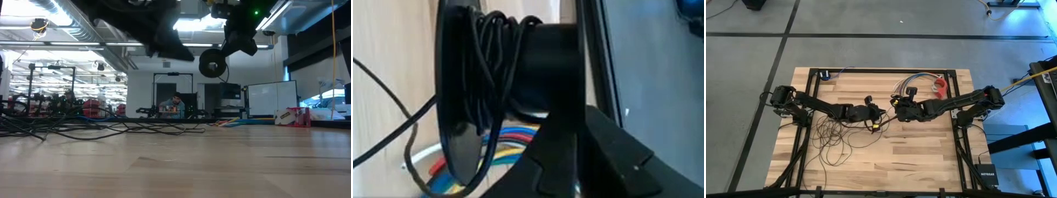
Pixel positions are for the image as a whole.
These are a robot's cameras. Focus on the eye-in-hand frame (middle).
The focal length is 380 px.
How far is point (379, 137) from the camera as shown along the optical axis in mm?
255

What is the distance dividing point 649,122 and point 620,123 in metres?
1.879

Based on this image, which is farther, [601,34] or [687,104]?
[687,104]

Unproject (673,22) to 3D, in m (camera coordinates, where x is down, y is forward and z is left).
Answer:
(-0.533, 2.570, -1.013)

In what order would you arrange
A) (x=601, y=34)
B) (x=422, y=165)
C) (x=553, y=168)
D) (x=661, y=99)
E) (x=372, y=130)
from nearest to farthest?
(x=553, y=168) → (x=372, y=130) → (x=422, y=165) → (x=601, y=34) → (x=661, y=99)

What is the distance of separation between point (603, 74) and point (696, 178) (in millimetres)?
2501

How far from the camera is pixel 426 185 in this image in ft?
0.896

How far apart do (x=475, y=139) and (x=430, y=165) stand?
0.540 ft

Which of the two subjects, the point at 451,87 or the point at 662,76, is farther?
the point at 662,76

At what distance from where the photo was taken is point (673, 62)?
8.261 feet

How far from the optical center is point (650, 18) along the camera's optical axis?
232.5cm

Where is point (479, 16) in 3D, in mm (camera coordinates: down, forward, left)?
(-25, 116, 15)

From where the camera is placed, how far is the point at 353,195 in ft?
0.795

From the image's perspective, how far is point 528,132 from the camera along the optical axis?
34.0 centimetres

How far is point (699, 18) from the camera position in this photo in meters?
2.836

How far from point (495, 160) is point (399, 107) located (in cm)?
9.1

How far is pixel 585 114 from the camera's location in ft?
0.302
